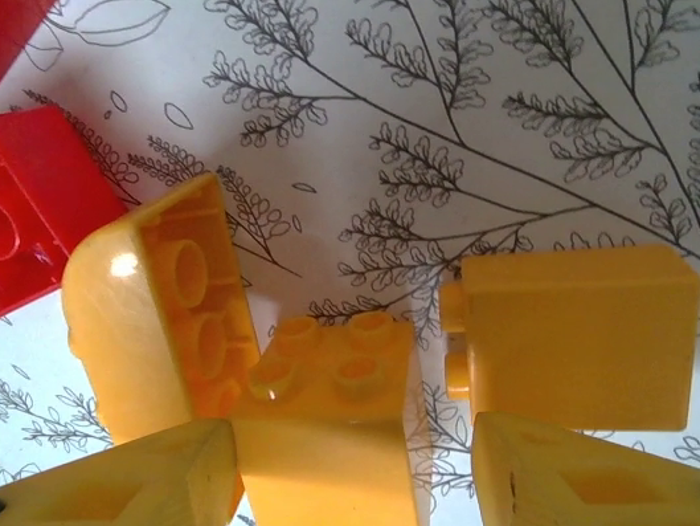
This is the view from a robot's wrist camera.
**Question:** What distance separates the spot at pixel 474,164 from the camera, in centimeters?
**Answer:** 9.7 centimeters

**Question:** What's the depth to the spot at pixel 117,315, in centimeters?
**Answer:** 8.5 centimeters

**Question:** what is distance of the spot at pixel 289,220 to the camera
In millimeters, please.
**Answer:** 108 millimeters

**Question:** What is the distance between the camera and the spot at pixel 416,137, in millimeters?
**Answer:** 97 millimeters

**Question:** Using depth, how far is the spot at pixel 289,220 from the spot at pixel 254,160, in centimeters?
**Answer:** 1.4 centimeters

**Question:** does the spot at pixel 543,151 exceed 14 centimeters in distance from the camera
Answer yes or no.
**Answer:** No

